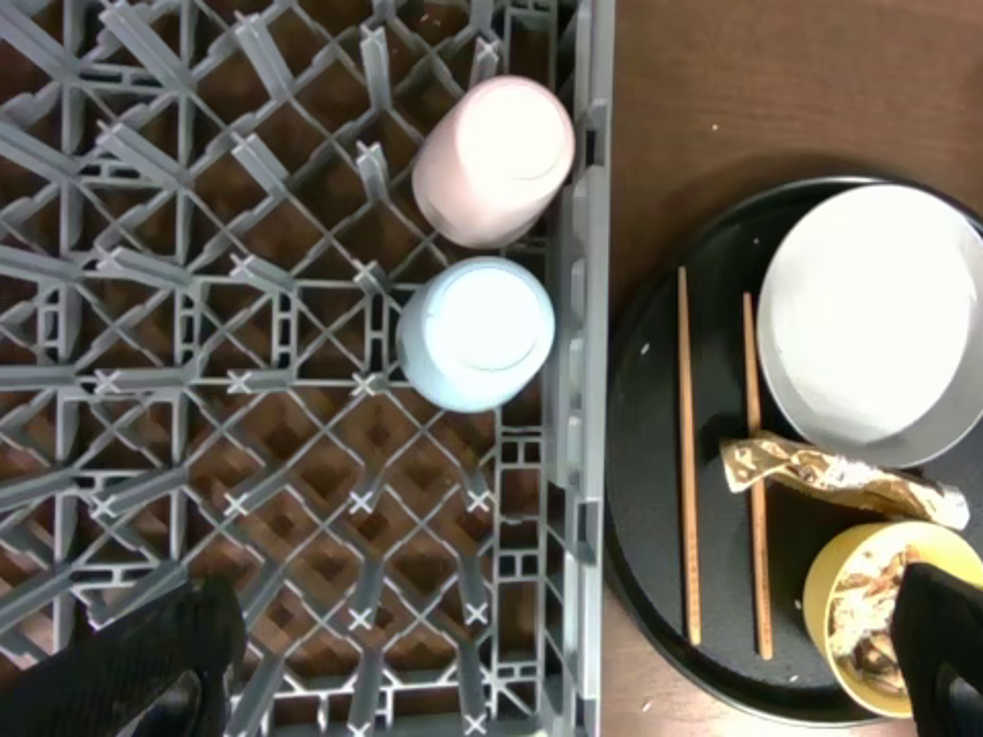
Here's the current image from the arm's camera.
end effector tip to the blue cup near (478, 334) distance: 19.5 cm
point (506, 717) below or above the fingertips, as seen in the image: below
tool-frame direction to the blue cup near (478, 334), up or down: down
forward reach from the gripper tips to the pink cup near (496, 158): 24.0 cm
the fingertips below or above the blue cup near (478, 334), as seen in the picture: below
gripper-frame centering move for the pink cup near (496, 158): 3.4 cm left / 2.6 cm up
